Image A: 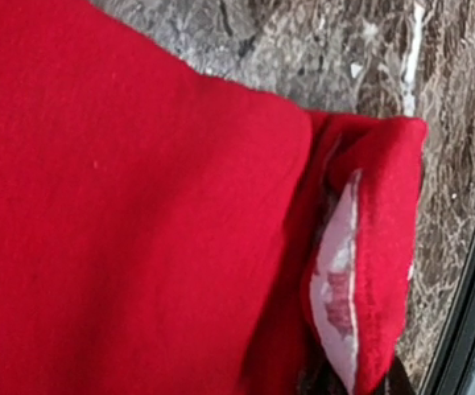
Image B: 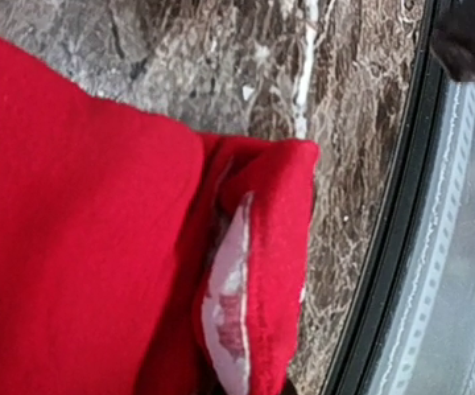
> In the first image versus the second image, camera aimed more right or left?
left
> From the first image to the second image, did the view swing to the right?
yes
